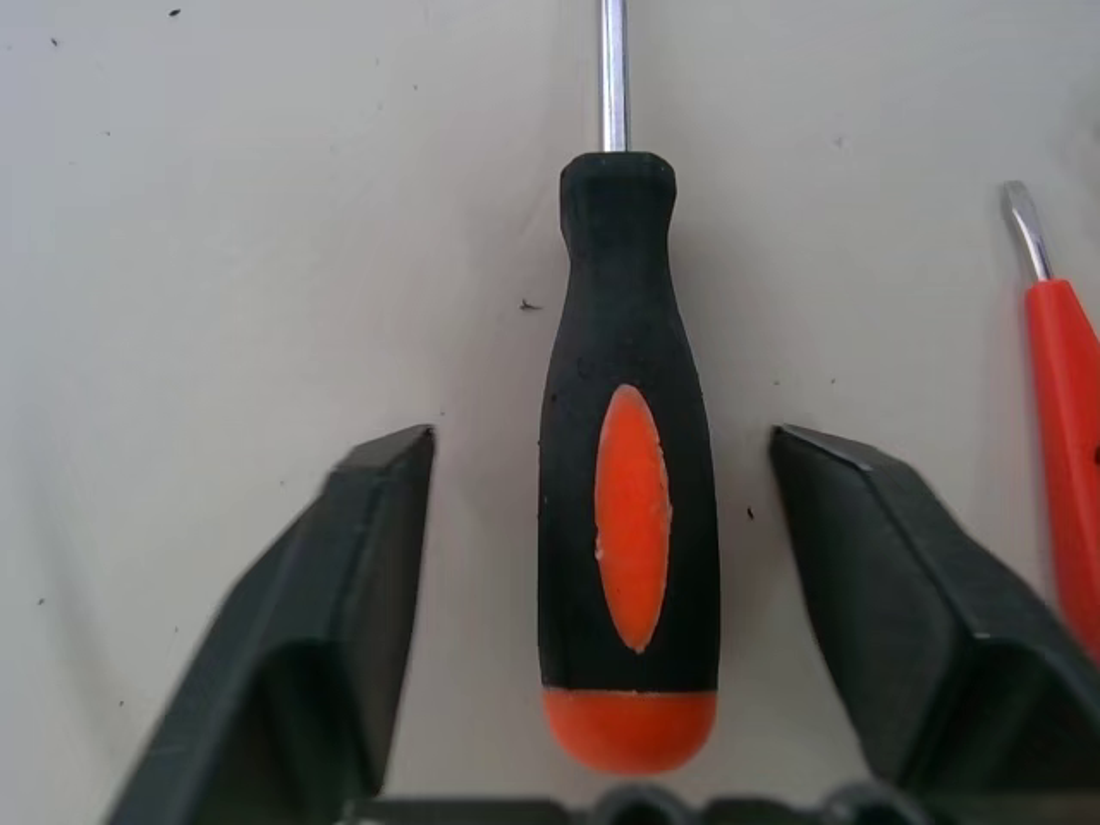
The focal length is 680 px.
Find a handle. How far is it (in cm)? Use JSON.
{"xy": [629, 466], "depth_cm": 8.1}
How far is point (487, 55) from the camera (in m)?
0.117
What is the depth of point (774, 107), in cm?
11.1
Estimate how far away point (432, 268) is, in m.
0.110
